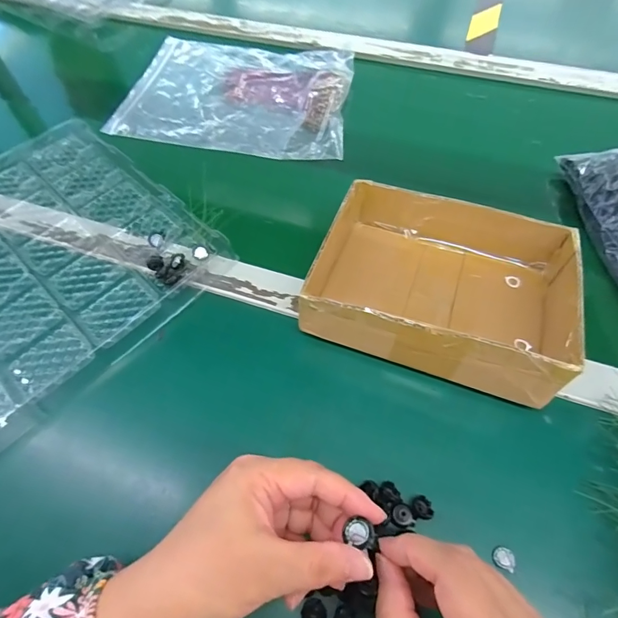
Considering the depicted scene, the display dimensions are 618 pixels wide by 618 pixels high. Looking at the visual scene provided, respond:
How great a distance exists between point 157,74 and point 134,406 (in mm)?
516

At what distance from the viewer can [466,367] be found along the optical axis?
0.308m

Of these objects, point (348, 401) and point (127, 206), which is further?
point (127, 206)

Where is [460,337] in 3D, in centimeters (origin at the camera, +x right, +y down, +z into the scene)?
(10.7, 2.1, 28.7)

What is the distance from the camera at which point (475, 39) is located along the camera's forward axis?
622 millimetres

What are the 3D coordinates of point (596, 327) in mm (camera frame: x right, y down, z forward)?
(285, 19, 404)

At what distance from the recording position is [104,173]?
47.4 cm

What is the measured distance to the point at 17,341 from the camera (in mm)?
370

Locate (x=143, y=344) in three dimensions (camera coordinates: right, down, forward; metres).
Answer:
(-0.148, 0.032, 0.363)

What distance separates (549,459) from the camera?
30.8 cm

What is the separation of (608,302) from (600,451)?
165 millimetres

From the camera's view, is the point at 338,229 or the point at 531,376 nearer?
the point at 531,376

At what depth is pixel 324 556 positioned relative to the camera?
0.196m

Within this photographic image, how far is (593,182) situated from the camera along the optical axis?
417mm

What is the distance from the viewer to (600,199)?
407 millimetres

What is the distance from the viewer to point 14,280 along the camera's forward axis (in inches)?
15.92

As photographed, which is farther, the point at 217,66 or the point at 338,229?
the point at 217,66

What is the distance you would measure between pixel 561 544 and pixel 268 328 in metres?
0.268

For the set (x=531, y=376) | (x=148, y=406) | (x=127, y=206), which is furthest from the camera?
(x=127, y=206)

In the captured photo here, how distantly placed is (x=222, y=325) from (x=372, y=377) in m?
0.140

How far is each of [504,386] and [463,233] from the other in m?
0.162

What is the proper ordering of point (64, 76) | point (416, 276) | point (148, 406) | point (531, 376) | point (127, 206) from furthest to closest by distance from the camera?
point (64, 76) > point (127, 206) > point (416, 276) > point (148, 406) > point (531, 376)

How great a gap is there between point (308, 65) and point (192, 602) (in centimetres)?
60.0
